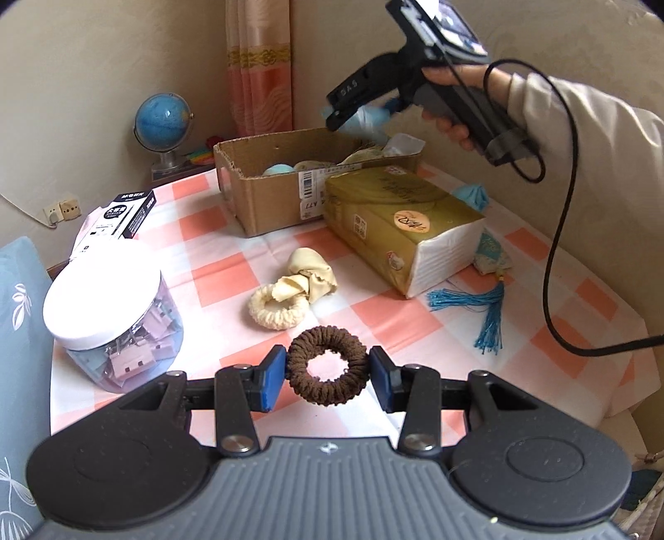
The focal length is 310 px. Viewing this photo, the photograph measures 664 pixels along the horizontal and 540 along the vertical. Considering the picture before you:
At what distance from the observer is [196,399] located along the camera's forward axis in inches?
3.60

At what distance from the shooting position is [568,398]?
0.174 meters

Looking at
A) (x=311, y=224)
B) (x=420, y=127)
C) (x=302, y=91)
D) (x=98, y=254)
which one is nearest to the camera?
(x=98, y=254)

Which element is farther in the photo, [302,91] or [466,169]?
[302,91]

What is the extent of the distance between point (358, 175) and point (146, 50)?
43.64 inches

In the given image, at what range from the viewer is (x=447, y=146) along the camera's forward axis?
454 mm

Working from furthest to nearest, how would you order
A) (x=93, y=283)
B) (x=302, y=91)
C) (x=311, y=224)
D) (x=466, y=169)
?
(x=302, y=91), (x=466, y=169), (x=311, y=224), (x=93, y=283)

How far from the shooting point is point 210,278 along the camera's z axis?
0.904 ft

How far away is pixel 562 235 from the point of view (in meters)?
0.330

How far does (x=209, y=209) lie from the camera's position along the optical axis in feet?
1.211

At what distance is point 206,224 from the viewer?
0.344 meters

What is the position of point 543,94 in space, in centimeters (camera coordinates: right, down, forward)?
(15.8, -13.6, 15.5)

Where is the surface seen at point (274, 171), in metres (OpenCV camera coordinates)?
(-0.059, -0.117, 0.321)

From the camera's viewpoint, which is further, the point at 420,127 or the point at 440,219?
the point at 420,127

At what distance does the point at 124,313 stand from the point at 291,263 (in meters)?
0.136

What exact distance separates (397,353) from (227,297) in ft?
0.485

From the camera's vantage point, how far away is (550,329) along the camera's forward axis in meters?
0.224

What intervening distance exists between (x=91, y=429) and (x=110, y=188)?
131.4 cm

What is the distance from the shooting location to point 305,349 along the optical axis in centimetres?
15.3

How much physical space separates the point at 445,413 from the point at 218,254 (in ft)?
0.823

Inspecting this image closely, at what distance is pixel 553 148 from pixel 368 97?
176mm

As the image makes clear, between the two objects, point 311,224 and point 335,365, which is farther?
point 311,224

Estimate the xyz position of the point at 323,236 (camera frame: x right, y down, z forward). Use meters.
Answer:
(-0.004, -0.044, 0.323)
